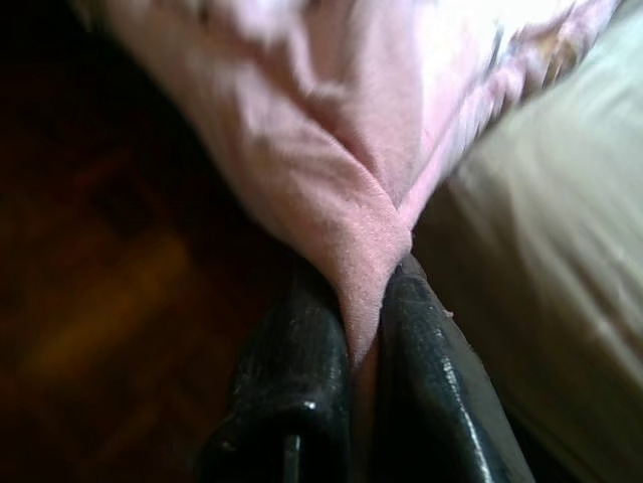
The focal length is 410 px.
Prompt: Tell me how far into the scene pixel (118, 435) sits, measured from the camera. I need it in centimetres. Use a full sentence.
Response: Seen from the camera, pixel (118, 435) lies at a depth of 79.1 centimetres.

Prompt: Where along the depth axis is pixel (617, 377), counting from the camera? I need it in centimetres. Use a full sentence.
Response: The range from the camera to pixel (617, 377) is 39.8 centimetres.

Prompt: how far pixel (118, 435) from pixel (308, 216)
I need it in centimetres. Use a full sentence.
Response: The distance separating pixel (118, 435) and pixel (308, 216) is roughly 90.7 centimetres.

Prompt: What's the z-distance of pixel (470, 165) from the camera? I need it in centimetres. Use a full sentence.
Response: The camera is separated from pixel (470, 165) by 43.0 centimetres.

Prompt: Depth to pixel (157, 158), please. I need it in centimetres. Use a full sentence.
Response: From where the picture was taken, pixel (157, 158) is about 91.1 centimetres away.

